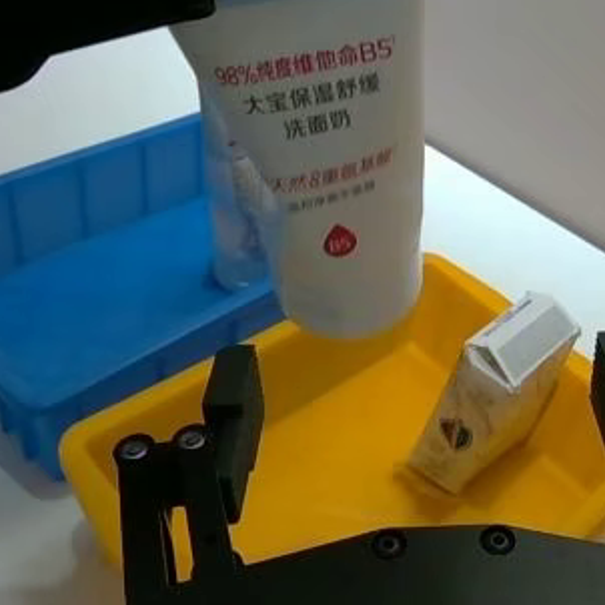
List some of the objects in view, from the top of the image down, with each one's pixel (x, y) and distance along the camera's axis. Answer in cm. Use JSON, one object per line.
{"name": "clear plastic bottle", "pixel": [237, 191], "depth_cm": 46.5}
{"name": "small white box", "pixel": [505, 375], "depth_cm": 35.9}

